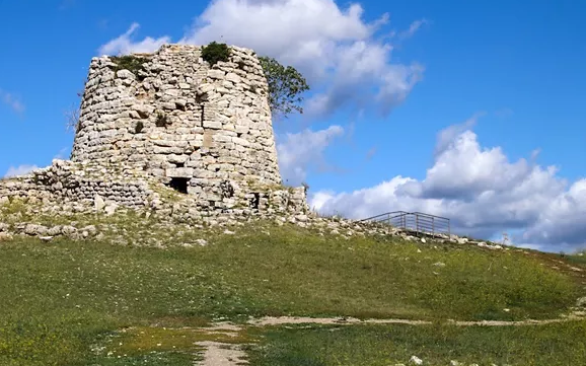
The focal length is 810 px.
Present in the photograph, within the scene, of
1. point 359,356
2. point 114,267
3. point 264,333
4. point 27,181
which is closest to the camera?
point 359,356

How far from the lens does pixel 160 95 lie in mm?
43845

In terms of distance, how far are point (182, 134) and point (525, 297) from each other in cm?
1983

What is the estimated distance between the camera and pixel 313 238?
37.3 meters

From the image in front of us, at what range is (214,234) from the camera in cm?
3602

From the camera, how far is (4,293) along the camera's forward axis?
2460cm

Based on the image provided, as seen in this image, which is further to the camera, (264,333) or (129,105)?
(129,105)

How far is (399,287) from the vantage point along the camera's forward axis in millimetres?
31427

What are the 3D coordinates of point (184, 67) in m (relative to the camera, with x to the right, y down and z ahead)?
(-6.01, -6.37, 44.26)

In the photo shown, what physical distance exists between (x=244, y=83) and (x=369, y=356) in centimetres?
2911

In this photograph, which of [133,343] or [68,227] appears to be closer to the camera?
[133,343]

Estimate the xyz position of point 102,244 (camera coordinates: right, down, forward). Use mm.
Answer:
(-7846, 2554, 33194)

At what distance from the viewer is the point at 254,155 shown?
4408 centimetres

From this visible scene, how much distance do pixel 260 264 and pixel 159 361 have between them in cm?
1528

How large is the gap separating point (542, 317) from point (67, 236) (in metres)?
19.2

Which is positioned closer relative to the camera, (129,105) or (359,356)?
(359,356)

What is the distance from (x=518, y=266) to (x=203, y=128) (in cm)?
1738

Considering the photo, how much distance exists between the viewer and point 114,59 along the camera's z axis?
1778 inches

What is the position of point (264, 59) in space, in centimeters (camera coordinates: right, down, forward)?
(-202, -863, 5628)

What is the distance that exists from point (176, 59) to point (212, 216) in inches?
415

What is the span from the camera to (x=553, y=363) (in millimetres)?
17593

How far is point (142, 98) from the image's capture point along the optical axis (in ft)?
145

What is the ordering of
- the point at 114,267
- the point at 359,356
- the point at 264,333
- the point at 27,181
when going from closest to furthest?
the point at 359,356 → the point at 264,333 → the point at 114,267 → the point at 27,181
